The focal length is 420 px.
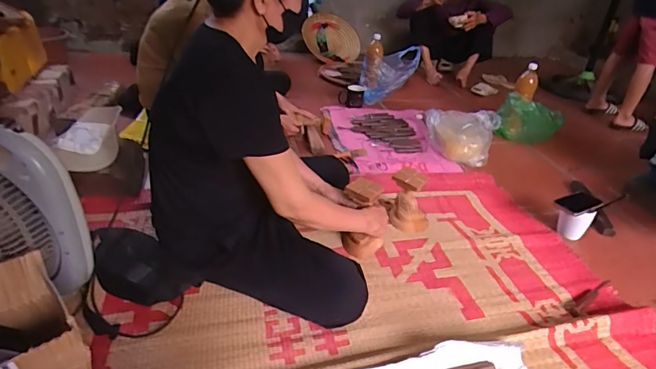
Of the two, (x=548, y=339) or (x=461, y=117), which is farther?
(x=461, y=117)

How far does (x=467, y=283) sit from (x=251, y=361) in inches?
22.50

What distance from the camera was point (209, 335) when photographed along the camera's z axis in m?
0.863

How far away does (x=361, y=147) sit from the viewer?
1.618 m

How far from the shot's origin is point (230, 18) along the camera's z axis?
0.798m

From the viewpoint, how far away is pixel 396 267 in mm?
1088

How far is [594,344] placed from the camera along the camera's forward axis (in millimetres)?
929

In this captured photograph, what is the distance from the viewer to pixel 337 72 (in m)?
2.389

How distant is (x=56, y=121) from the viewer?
1406 mm

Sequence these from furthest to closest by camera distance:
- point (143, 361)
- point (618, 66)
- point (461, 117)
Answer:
1. point (618, 66)
2. point (461, 117)
3. point (143, 361)

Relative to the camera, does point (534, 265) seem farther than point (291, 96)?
No

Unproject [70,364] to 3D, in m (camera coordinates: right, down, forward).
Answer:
(-0.373, 0.262, 0.627)

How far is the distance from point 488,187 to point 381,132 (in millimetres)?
504

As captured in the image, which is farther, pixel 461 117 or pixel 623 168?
pixel 623 168

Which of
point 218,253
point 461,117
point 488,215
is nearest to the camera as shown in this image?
point 218,253

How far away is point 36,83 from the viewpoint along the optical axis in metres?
1.506

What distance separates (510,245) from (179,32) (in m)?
1.120

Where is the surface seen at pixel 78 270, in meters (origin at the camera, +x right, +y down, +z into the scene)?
(-0.491, 0.168, 0.842)

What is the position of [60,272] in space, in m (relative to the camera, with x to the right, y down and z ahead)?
(-0.501, 0.163, 0.803)

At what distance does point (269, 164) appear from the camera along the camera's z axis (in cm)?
79.9

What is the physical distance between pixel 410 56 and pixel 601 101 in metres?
1.197

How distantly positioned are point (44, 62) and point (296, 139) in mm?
1000

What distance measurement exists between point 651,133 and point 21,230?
183.4 cm
